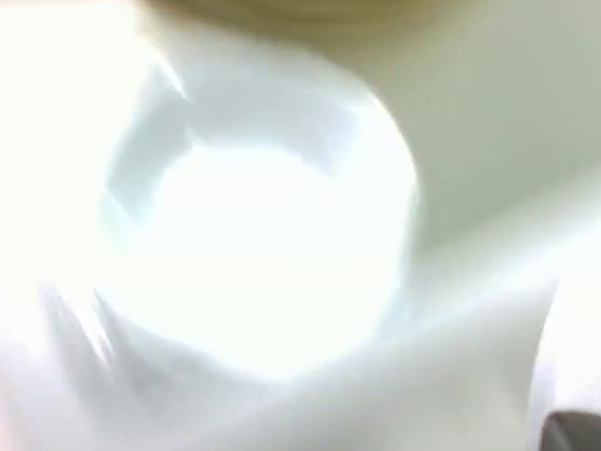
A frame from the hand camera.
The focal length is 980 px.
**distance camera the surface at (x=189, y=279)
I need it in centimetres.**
Close to 37.4 cm.

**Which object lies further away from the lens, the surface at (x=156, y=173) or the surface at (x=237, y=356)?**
I'd go with the surface at (x=156, y=173).

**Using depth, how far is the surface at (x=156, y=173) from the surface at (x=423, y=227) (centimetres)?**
roughly 14.6 cm

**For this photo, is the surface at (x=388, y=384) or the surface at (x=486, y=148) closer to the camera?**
The surface at (x=388, y=384), by the look of it.

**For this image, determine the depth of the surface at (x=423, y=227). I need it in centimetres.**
Around 48.1 cm.

